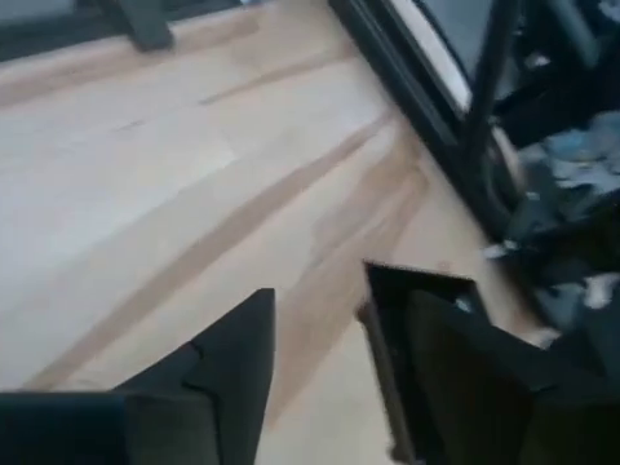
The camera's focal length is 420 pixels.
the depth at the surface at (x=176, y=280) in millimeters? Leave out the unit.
223
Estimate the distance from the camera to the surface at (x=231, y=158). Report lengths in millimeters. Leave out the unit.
273
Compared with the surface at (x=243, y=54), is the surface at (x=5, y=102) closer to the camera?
yes
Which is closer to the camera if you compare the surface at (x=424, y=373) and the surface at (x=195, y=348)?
surface at (x=195, y=348)
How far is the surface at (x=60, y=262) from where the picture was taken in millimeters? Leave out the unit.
192
